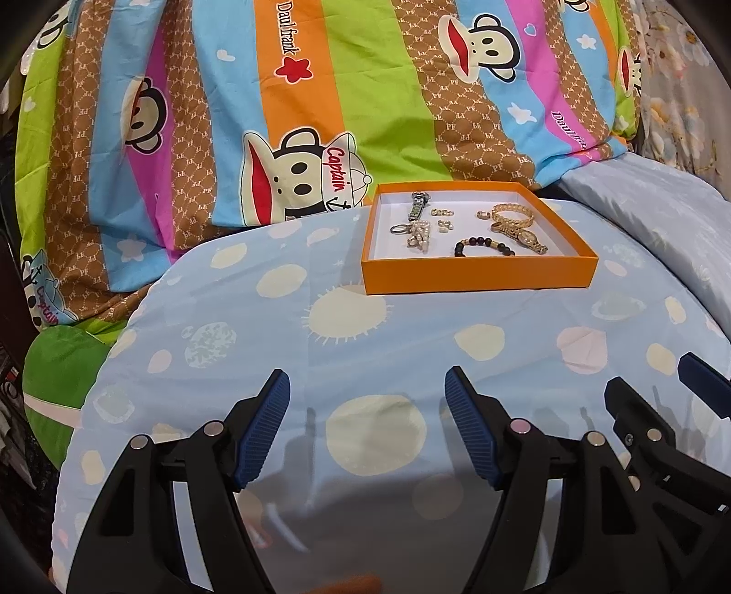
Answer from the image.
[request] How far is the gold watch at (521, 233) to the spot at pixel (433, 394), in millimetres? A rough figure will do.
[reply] 208 mm
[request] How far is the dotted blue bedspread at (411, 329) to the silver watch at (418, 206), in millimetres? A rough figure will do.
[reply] 202 mm
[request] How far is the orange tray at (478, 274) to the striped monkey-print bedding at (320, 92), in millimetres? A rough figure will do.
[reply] 412 mm
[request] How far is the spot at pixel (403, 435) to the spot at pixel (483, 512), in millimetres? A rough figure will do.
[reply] 61 mm
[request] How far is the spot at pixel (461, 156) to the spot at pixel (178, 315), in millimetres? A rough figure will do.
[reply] 456 mm
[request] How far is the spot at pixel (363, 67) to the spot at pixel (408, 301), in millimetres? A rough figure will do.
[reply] 452 mm
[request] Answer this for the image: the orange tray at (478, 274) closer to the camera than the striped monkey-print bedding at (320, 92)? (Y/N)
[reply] Y
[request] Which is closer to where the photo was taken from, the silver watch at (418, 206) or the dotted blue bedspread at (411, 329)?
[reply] the dotted blue bedspread
